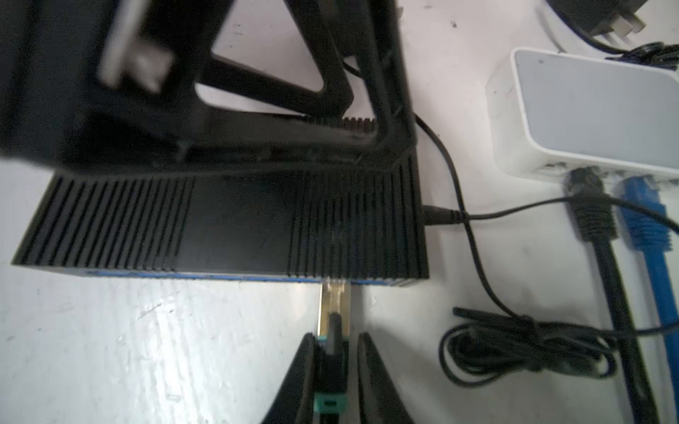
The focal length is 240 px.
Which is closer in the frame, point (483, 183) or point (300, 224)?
point (300, 224)

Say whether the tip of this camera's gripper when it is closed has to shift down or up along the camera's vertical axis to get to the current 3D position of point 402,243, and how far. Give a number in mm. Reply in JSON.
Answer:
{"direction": "up", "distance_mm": 38}

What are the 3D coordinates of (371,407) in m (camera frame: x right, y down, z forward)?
(0.009, 0.051, 0.065)

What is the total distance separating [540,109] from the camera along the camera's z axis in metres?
0.124

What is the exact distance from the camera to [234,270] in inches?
3.22

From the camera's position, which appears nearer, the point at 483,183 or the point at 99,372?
the point at 99,372

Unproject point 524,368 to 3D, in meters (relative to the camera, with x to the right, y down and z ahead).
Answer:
(0.074, 0.059, 0.094)

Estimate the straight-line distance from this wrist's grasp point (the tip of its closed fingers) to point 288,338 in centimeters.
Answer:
2.0

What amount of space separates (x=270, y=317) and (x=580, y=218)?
0.157 meters

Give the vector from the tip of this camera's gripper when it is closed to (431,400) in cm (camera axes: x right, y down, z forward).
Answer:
(3.9, 2.2, 0.1)

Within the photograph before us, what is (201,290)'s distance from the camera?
103mm

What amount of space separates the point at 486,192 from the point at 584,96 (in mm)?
72

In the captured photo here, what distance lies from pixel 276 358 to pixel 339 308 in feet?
0.111

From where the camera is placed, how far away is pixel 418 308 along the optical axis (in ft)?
0.350

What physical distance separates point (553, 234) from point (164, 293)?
0.621 ft

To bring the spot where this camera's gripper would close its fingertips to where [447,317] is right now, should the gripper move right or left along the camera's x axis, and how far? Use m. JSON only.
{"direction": "right", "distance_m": 0.050}

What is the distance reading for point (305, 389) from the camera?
6.7cm

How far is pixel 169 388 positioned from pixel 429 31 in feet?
0.781

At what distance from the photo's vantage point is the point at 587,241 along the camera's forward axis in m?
0.124

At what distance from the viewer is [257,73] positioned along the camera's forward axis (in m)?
0.098

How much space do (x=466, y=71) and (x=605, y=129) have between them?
8.0cm

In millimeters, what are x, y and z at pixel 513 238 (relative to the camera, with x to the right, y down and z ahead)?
(89, 15, 122)

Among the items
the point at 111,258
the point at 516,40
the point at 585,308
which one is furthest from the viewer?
the point at 516,40

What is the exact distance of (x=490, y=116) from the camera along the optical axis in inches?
5.79

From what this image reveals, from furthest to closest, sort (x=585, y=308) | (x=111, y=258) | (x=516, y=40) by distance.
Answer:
(x=516, y=40) → (x=585, y=308) → (x=111, y=258)

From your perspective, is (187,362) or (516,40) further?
(516,40)

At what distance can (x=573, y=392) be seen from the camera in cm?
10.0
